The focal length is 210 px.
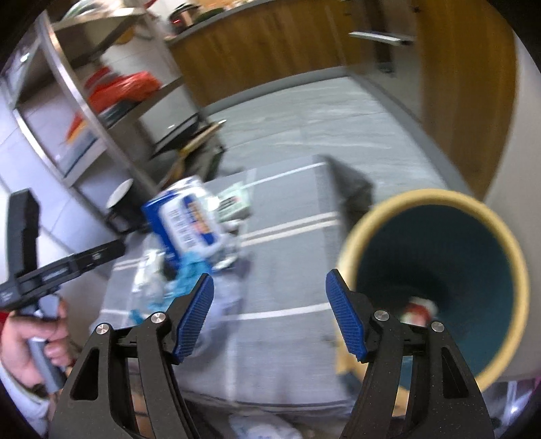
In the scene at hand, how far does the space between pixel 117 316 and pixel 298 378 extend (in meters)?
0.37

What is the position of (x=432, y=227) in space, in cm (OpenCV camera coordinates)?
(22.9, 0.6, 22.9)

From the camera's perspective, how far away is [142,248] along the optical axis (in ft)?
1.31

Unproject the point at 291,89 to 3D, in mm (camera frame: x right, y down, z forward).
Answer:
(152, -1010, 1331)

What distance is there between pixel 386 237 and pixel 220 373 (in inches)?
10.70

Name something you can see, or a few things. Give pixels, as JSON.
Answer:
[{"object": "metal shelf rack", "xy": [101, 111]}, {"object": "white wall", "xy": [521, 161]}]

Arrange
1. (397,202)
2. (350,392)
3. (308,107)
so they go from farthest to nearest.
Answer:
1. (308,107)
2. (397,202)
3. (350,392)

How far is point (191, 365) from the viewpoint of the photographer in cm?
21.4

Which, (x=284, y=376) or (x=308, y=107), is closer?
(x=284, y=376)

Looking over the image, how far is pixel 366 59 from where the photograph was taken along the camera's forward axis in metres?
0.72

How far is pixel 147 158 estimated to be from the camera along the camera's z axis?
3.026 ft

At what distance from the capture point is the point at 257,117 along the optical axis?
1.17 meters

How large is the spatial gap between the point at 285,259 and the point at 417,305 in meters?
0.29

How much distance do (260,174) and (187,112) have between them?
1.23 meters

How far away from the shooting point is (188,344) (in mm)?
70

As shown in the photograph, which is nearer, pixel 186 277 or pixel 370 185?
pixel 186 277

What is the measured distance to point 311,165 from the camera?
14.16 inches

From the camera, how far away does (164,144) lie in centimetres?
84.4
